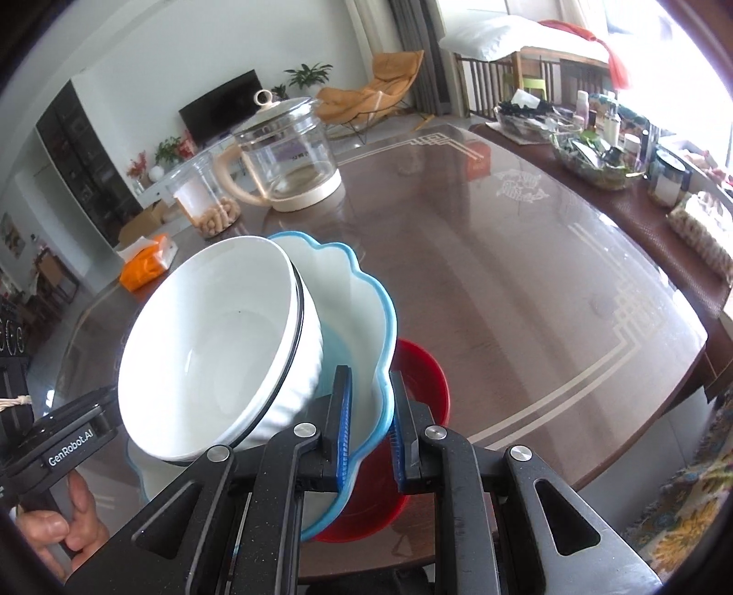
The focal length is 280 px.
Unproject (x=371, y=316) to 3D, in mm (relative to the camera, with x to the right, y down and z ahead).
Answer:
(3, 5, 116)

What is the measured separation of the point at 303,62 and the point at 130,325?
9.022ft

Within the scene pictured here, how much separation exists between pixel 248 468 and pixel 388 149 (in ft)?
2.037

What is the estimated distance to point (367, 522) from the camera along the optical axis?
0.126 metres

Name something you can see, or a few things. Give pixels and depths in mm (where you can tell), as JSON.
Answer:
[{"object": "bowl", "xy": [216, 348], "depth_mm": 145}, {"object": "cluttered side table", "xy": [609, 147]}]

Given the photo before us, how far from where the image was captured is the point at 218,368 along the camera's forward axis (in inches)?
5.49

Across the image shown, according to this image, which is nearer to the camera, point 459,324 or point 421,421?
point 421,421

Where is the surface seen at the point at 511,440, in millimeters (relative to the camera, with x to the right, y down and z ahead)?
(113, 104, 176)

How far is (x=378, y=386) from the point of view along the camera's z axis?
94 millimetres

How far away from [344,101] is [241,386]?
206.9cm

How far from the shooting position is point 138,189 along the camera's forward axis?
217.4 cm

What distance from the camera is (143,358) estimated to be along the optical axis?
119mm

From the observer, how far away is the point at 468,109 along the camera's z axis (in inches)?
71.56

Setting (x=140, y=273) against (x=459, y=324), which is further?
(x=140, y=273)

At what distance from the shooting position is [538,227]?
0.300 metres

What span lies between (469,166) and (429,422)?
1.541 feet

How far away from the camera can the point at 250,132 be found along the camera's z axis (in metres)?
0.362

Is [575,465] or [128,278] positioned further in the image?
[128,278]
